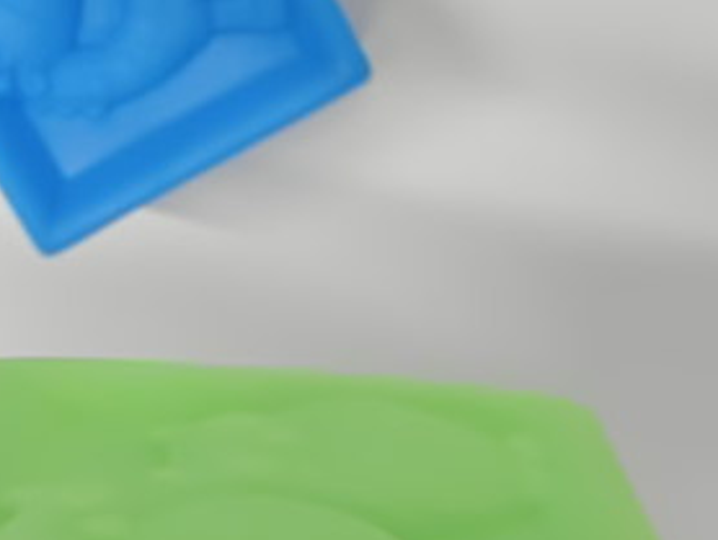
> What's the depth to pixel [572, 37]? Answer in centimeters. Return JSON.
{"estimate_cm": 23.3}
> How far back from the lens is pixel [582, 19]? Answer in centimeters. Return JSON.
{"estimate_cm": 23.3}
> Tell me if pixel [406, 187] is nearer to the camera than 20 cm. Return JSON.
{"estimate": false}
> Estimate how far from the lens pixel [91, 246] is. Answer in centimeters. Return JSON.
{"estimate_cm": 23.7}
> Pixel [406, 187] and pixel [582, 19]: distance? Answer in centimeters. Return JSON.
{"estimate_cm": 4.1}
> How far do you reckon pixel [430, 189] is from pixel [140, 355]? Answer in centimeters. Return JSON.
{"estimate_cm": 6.1}
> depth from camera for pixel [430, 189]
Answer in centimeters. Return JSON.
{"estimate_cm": 23.8}
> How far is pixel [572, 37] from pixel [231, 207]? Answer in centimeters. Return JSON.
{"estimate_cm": 6.6}
